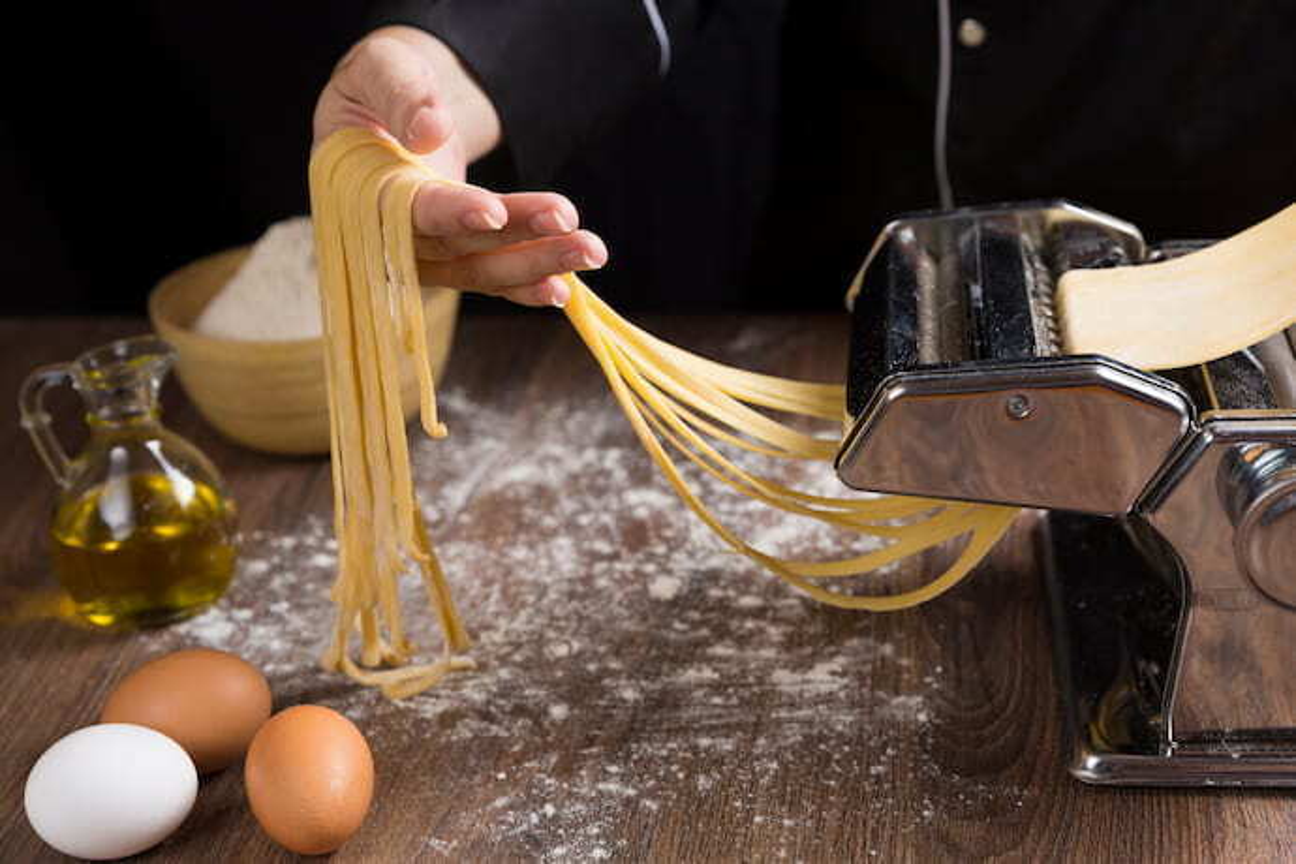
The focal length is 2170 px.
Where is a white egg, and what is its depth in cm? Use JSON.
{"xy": [109, 791], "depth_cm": 71.6}
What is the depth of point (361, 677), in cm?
81.1
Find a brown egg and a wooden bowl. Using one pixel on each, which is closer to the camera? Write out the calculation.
Brown egg: at (196, 703), depth ≈ 76.1 cm
Wooden bowl: at (269, 370), depth ≈ 92.4 cm
Comparison: 76.1 < 92.4
Closer: brown egg
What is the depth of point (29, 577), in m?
0.890
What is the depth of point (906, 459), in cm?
72.4
